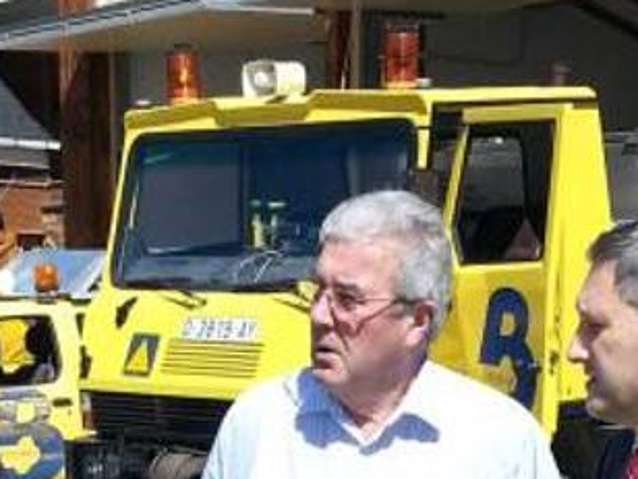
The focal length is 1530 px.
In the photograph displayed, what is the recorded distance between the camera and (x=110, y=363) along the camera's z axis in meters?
7.29

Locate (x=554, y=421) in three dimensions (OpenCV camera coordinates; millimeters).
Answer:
(984, 762, 6560)

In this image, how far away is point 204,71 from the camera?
16.7 metres

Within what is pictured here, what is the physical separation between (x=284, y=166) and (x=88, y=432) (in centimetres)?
161

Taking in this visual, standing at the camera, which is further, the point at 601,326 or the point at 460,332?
the point at 460,332

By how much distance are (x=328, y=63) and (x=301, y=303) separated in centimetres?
754

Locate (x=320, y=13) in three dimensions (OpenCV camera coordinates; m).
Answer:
(0.01, -2.09, 14.02)

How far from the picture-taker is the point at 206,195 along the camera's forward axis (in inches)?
292

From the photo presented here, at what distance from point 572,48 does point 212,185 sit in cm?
934

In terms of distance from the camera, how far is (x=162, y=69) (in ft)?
54.5

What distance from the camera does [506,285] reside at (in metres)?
6.73

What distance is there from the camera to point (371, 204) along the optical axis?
112 inches

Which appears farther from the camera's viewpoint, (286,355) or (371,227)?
(286,355)

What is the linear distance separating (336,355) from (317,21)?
1209 cm

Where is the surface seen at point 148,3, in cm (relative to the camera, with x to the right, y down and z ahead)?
(-162, -224, 1434)

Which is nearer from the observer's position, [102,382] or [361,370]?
[361,370]

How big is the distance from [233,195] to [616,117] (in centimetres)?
1027

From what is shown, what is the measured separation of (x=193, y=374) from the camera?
6.93 m

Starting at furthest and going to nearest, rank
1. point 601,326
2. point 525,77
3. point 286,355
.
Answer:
point 525,77
point 286,355
point 601,326

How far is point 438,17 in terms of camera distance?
14688 millimetres

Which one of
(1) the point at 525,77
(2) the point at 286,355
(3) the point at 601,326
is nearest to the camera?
(3) the point at 601,326

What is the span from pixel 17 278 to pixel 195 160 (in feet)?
13.1

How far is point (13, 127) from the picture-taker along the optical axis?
1975cm
